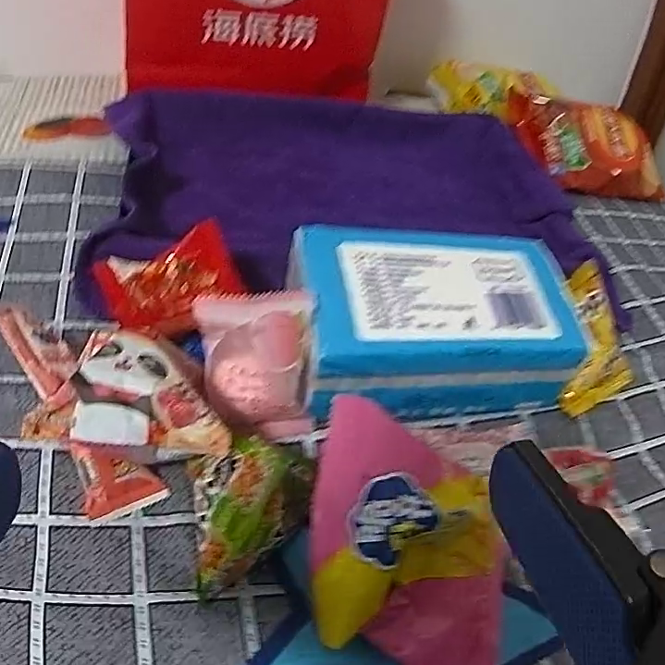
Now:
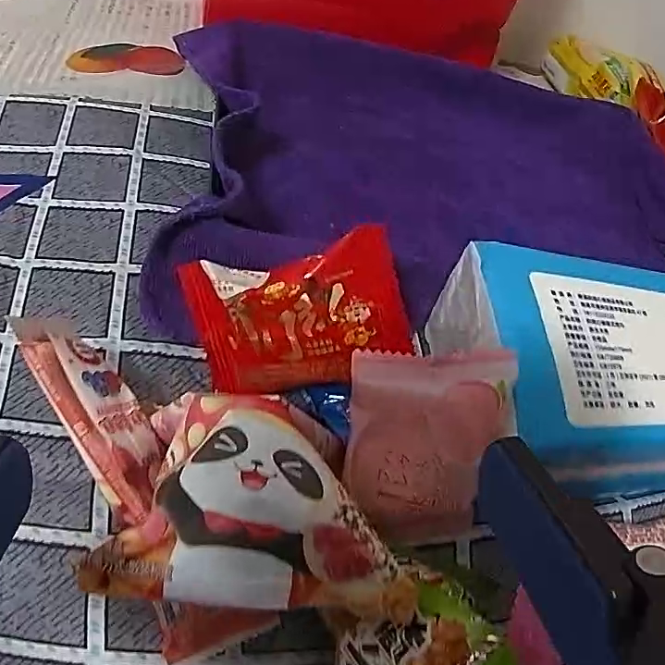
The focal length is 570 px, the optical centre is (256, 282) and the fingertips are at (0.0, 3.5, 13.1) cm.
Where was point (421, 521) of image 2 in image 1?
[266, 418]
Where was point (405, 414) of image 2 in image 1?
[236, 338]
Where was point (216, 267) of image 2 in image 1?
[119, 261]
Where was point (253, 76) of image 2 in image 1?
[162, 133]
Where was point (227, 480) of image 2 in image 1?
[107, 368]
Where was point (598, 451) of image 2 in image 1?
[390, 359]
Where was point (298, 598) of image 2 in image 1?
[156, 441]
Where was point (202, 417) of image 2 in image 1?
[99, 341]
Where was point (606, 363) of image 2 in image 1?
[399, 298]
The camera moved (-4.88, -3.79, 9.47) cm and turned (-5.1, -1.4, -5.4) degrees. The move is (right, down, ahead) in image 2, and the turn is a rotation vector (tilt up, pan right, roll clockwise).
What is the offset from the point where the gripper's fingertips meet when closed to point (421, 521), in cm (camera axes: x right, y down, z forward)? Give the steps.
Match in image 1: (266, 418)
Lens distortion: too large to triangulate
Depth ≈ 17.5 cm
Right of the camera ≈ 5.6 cm
Down from the camera ≈ 8.1 cm
Offset = (right, down, depth) − fingertips = (5.6, 8.1, 17.5) − (0.0, 3.5, 13.1) = (5.6, 4.6, 4.4) cm
Between the fingers? no
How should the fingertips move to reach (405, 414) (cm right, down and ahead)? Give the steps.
Match in image 1: (236, 338)
Lens distortion: small
Without the rotation = (236, 338) rotated by (5.1, 1.4, 5.4) degrees = (247, 286)
Disparity in x = 247 − 405 = -158 px
Pixels from centre = 247 − 256 = -9 px
Depth = (focal length × move right − pixels from centre × move ahead) ÷ disparity = (570 × (-4.88) − (-9) × 9.47) ÷ (-158) = (-2781.6 − (-85.23)) ÷ (-158) = -2696.37 ÷ (-158) = 17.1 cm
Right of the camera ≈ 4.7 cm
Down from the camera ≈ 4.1 cm
Offset = (right, down, depth) − fingertips = (4.7, 4.1, 17.1) − (0.0, 3.5, 13.1) = (4.7, 0.6, 4.0) cm
Between the fingers? no
